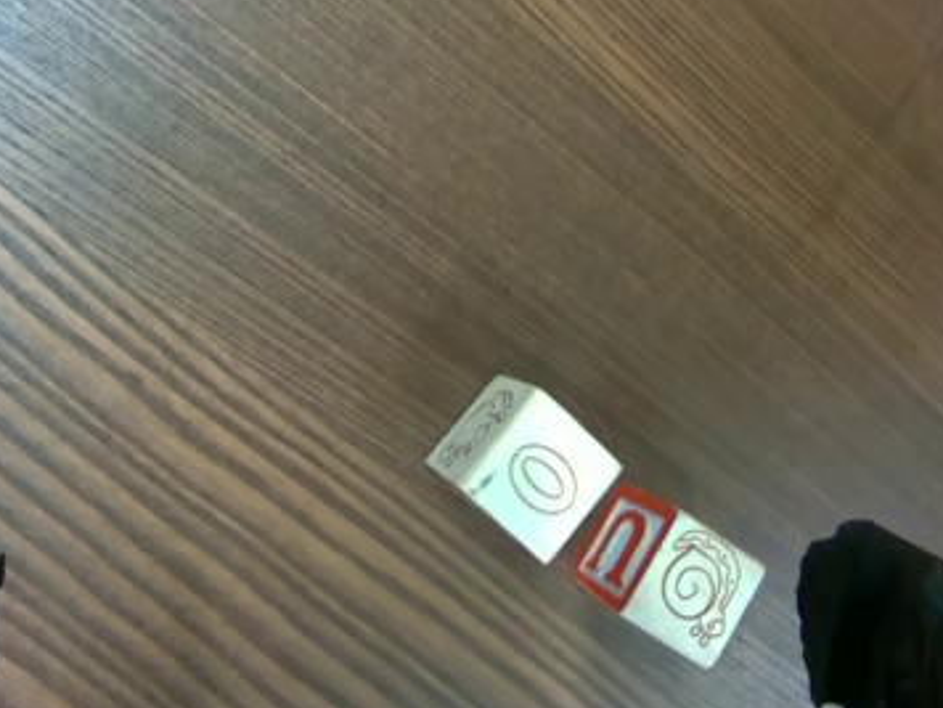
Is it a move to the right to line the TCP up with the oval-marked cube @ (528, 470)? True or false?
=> True
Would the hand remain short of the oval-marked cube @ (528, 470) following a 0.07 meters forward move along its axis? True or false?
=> True
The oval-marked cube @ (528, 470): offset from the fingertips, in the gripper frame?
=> 0.028 meters to the right, 0.057 meters down, 0.087 meters forward
